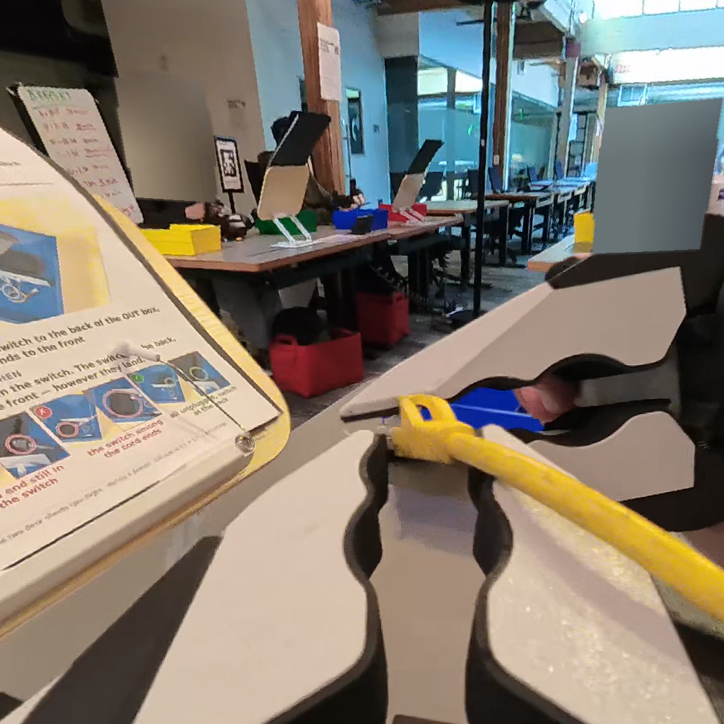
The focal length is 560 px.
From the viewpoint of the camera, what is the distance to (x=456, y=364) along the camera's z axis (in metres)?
0.143

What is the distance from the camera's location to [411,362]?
0.486 ft

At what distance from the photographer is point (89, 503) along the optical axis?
0.912ft

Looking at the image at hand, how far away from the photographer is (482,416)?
0.607 m

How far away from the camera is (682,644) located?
0.205 feet

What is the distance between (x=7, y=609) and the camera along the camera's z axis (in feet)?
0.747

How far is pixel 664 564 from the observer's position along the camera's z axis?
0.071 metres

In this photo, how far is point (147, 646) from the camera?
71 millimetres
